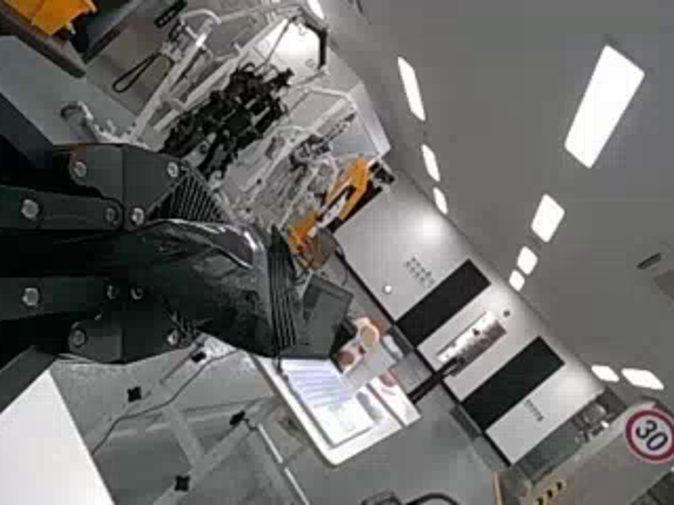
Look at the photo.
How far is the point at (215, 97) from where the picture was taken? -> roughly 124.6in
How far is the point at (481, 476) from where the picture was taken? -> roughly 242.9in
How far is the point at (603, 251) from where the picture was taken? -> roughly 172.1in
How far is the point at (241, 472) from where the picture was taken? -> roughly 77.6in
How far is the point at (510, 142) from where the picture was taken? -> roughly 176.9in
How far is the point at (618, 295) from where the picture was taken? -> roughly 191.0in
